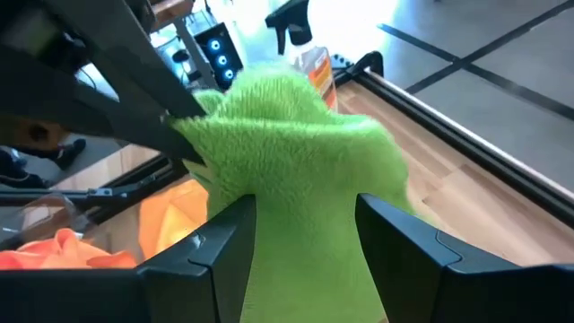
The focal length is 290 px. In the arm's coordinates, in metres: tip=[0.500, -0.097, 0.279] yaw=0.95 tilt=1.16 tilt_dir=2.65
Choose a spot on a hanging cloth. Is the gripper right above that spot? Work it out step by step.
Hanging cloth: at (295, 143)
Going straight down, the gripper lands at: (315, 215)
Offset right in the picture: about 0.000 m
Offset up in the picture: about 0.011 m
Picture right, in the arm's axes = (cos(yaw), sin(yaw)) = (cos(0.95), sin(0.95)) = (0.582, 0.813)
Picture up, in the arm's axes = (-sin(yaw), cos(yaw)) = (-0.813, 0.582)
Move = offset right * picture right + offset up * picture up = 0.000 * (0.582, 0.813) + 0.011 * (-0.813, 0.582) = (-0.009, 0.006) m
Goal = tip + move = (0.500, -0.097) + (-0.009, 0.006) = (0.491, -0.091) m
Distance to move = sqrt((-0.009)^2 + 0.006^2) = 0.011 m
Lined up (within 0.02 m)? 0.011 < 0.02, so yes
